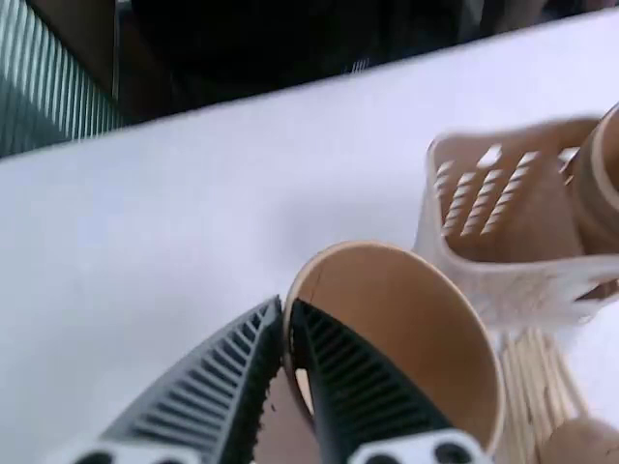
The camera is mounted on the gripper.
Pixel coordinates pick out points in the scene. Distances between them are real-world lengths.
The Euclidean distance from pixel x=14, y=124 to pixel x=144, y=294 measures 61.0 cm.
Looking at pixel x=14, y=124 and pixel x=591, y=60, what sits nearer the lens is pixel x=591, y=60.
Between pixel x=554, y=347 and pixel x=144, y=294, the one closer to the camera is pixel x=554, y=347.
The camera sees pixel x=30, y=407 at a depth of 39.7 cm.
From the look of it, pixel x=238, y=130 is 46.9 cm from the camera.
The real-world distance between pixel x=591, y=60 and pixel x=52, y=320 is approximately 57.0 cm.
